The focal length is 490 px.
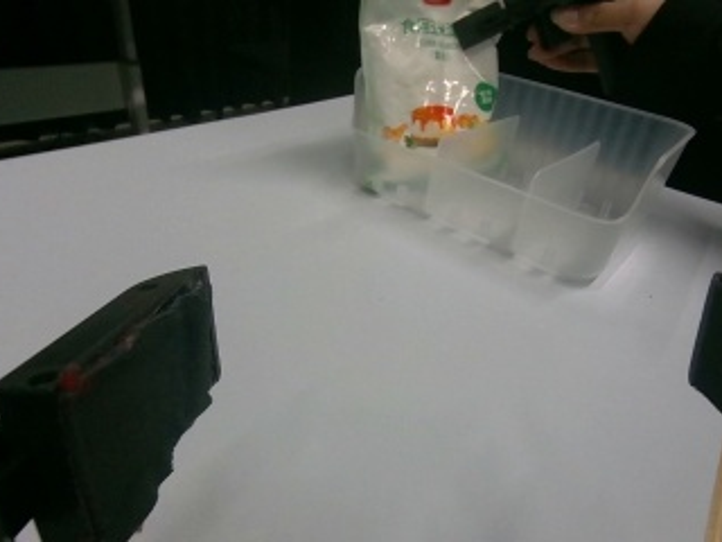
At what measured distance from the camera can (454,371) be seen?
241 mm

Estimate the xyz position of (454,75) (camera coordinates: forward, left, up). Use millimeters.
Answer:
(395, -77, 160)

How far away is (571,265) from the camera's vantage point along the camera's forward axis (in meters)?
0.307

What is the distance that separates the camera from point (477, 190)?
33.0 cm

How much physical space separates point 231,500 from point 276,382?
0.058 metres

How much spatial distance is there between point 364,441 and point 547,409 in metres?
0.089

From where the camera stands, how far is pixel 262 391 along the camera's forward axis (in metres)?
0.224

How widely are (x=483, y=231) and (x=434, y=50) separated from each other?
0.156 metres

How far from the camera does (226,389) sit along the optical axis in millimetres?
224

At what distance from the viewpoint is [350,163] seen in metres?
0.462

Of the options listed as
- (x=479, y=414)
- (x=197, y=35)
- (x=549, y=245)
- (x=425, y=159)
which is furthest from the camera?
(x=197, y=35)

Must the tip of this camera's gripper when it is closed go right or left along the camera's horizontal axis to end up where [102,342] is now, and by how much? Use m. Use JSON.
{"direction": "left", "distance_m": 0.053}

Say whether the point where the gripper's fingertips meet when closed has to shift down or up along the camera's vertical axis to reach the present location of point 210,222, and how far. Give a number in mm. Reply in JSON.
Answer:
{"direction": "up", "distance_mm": 41}

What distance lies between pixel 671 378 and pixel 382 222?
0.215m

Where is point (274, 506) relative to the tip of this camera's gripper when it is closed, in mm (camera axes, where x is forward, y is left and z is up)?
(67, 52, -77)

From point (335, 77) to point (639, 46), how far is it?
1222mm

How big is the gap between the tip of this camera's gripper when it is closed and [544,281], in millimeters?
230

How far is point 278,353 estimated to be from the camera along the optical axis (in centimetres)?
24.6

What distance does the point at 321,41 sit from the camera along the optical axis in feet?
4.816

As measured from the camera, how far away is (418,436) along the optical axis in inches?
8.17

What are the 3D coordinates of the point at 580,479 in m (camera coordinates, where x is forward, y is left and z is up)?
(0.193, -0.091, -0.086)

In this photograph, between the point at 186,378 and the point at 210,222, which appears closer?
the point at 186,378

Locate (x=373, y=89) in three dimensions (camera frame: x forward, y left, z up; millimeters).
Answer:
(384, -10, 142)

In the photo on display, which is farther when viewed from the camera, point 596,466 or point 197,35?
point 197,35

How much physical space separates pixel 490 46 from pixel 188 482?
38.3 centimetres

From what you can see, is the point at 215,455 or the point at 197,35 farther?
the point at 197,35

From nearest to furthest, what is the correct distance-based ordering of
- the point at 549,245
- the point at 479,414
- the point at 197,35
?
the point at 479,414
the point at 549,245
the point at 197,35
